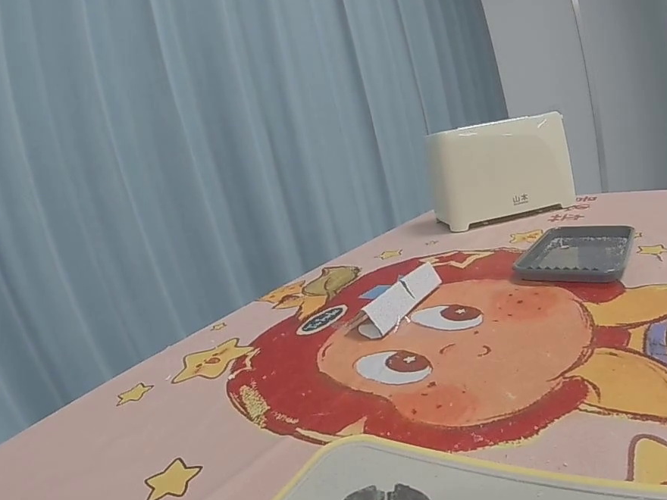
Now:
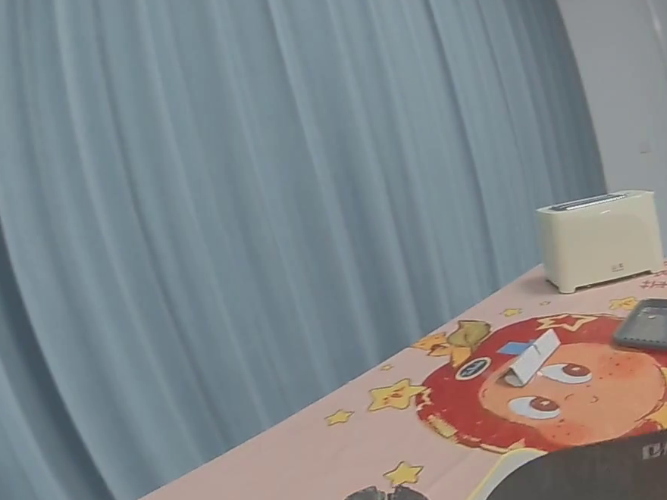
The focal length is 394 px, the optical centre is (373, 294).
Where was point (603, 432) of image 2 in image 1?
[498, 403]
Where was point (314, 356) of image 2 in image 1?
[179, 326]
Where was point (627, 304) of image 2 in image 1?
[533, 236]
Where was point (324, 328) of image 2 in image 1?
[190, 293]
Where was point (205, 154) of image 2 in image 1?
[45, 90]
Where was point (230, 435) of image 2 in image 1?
hidden
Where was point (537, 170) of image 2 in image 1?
[441, 128]
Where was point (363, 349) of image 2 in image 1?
hidden
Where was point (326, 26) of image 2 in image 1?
out of view
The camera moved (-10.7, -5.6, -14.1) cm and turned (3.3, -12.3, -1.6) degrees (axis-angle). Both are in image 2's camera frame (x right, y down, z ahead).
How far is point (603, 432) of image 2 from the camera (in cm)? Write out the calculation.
Same point in image 1: (498, 403)
Lens distortion: too large to triangulate
Depth by eye ~ 33.1 cm
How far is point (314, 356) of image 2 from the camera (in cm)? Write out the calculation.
Same point in image 1: (179, 326)
Lens distortion: too large to triangulate
Depth by eye ~ 112.4 cm
